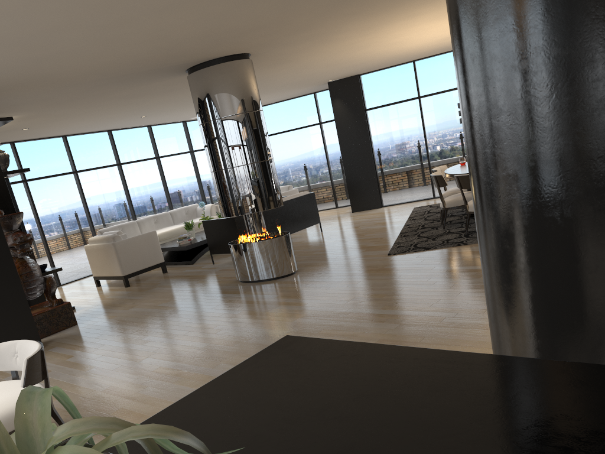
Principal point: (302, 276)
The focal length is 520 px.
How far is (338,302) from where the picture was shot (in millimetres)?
5166

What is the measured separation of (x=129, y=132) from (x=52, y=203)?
92.0 inches

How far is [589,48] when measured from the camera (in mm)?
1580

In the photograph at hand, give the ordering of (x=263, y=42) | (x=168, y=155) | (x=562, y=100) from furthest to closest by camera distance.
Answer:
(x=168, y=155)
(x=263, y=42)
(x=562, y=100)

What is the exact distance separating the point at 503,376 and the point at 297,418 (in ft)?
1.18

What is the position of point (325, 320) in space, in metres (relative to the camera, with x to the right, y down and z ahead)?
(0.21, 0.39, 4.74)

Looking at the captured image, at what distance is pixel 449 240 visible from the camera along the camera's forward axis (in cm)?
670

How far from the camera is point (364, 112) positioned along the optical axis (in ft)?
34.9

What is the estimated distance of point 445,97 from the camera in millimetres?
10222

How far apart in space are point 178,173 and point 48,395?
12.0 meters

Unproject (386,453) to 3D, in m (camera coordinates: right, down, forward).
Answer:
(0.12, 0.25, 0.74)

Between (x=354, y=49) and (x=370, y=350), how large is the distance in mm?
7258

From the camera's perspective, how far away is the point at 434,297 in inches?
186

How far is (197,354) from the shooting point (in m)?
4.57

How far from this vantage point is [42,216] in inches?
385

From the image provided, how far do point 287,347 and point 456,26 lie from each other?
1.28 m

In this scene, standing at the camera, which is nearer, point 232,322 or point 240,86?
point 232,322

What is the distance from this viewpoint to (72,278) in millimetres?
10207

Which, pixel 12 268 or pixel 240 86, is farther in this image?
pixel 240 86

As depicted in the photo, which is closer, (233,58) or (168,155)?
(233,58)

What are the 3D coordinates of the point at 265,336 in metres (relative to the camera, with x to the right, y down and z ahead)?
(-0.33, 0.53, 4.64)

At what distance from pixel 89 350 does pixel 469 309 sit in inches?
148

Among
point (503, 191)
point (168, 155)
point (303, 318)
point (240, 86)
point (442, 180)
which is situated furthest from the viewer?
point (168, 155)
